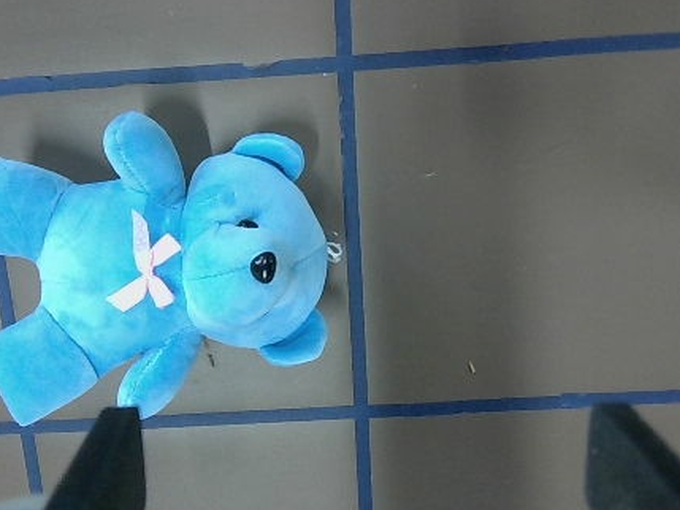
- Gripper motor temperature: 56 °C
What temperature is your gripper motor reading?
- 56 °C
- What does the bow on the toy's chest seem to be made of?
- Fabric ribbon
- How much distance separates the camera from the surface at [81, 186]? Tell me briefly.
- Close to 43.3 centimetres.
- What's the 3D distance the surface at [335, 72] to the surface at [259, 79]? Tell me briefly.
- Estimated: 4.8 centimetres.
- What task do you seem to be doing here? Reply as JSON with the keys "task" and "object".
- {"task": "approaching, possibly to pick up", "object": "stuffed toy"}
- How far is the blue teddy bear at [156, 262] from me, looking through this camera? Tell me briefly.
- About 41.3 centimetres from the camera.
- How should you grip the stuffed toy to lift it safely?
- Gently, around its soft body
